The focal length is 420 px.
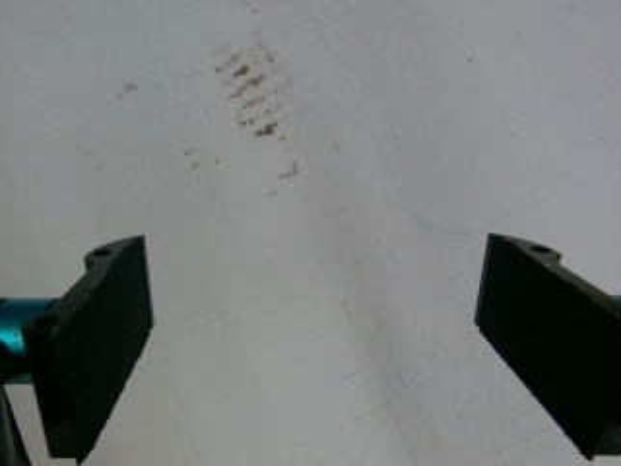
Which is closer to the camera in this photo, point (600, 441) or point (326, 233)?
point (600, 441)

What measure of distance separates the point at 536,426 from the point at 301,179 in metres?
0.211

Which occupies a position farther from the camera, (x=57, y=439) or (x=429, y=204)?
(x=429, y=204)

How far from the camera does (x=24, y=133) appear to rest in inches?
11.22

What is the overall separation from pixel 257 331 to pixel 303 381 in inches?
1.73

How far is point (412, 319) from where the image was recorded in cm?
27.6

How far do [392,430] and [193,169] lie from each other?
213 millimetres

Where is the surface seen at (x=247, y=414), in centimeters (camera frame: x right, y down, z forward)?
(-4.2, 11.8, 27.1)

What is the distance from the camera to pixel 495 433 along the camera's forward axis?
27.1 cm

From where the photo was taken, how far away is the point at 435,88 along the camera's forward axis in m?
0.288

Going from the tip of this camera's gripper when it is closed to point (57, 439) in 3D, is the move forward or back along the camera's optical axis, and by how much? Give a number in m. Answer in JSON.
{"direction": "back", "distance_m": 0.049}

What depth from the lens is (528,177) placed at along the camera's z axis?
0.283 metres

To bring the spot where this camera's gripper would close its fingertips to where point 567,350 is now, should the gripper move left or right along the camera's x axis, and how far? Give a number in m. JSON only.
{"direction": "right", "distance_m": 0.049}

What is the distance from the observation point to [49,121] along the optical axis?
0.286 m

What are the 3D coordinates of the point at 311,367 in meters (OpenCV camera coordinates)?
(0.000, 0.087, 0.274)

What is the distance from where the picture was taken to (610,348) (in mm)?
72

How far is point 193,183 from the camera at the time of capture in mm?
282

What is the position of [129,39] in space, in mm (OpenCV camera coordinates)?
(-130, -139, 290)

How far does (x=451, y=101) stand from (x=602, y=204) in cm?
11.4

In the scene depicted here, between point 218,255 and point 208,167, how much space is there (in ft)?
0.197

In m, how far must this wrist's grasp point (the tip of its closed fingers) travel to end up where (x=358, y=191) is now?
0.176

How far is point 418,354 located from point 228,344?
0.122 m

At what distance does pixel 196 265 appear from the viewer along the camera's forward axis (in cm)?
27.8

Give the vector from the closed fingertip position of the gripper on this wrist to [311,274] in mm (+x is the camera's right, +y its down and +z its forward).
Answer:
(2, 21, 165)

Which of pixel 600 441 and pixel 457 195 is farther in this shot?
pixel 457 195
